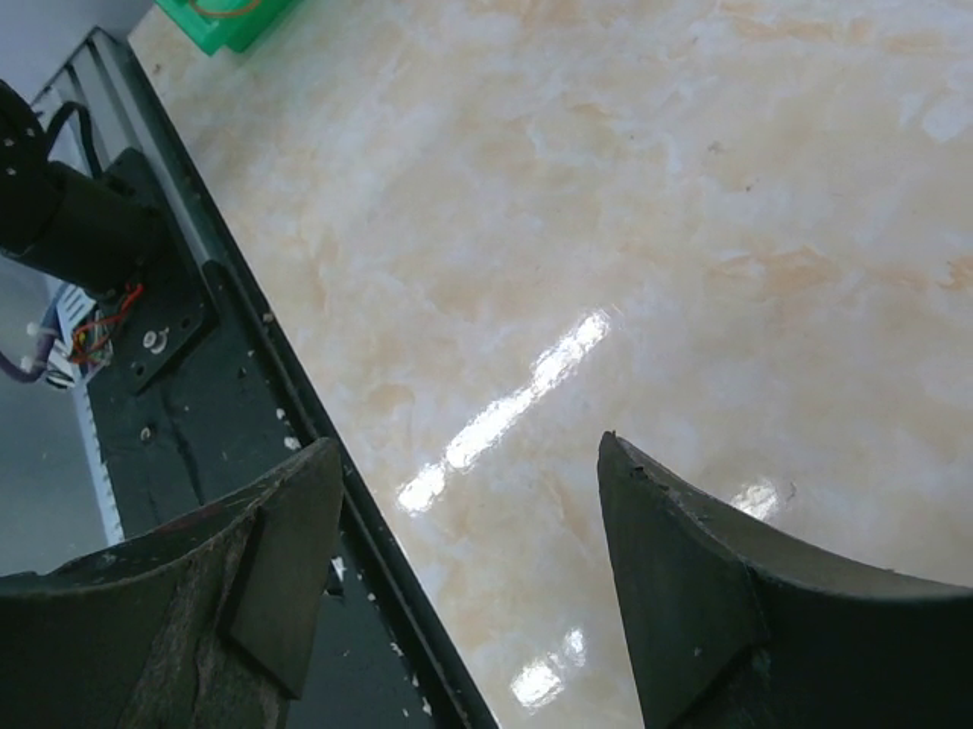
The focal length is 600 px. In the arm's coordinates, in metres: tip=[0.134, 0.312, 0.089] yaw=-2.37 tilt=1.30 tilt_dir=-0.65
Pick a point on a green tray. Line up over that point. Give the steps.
Green tray: pixel (210, 34)
Where the gripper would land: (572, 499)
Offset right in the picture ≈ -0.205 m
Offset up in the picture ≈ 0.296 m
Picture right, in the arm's axes = (cos(yaw), sin(yaw)) = (cos(-2.37), sin(-2.37)) = (-0.717, -0.697)
Picture up, in the arm's axes = (-sin(yaw), cos(yaw)) = (0.697, -0.717)
Move = offset right × picture right + offset up × picture up = -0.205 × (-0.717, -0.697) + 0.296 × (0.697, -0.717) = (0.353, -0.069) m
New position = tip + move = (0.134, 0.312) + (0.353, -0.069) = (0.487, 0.243) m
Distance to move = √(0.353² + (-0.069)²) = 0.360 m
Lined up before moving (within 0.02 m)? 0.360 ≥ 0.02, so no
